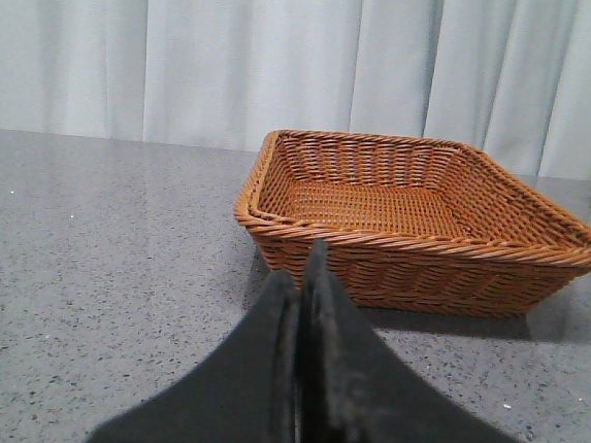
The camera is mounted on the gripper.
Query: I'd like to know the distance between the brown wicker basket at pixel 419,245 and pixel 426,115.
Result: approx. 51.9 cm
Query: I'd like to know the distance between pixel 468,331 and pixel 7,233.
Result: approx. 36.7 cm
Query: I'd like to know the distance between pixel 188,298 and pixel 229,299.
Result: approx. 2.8 cm
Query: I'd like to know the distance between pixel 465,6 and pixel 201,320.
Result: approx. 60.4 cm
